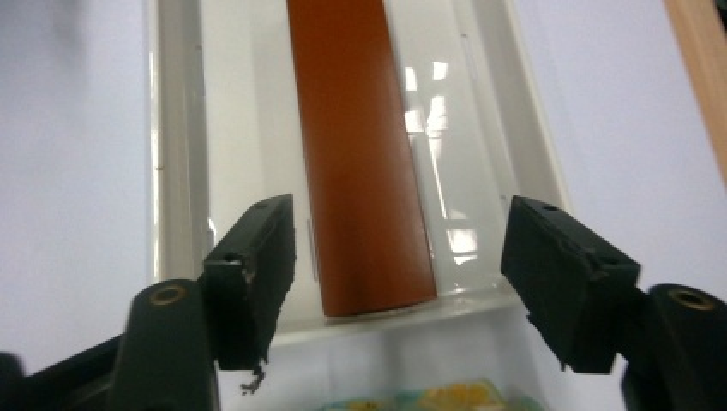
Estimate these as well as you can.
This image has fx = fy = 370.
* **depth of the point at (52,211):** 198 millimeters
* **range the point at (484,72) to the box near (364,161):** 132 millimeters
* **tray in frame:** YES
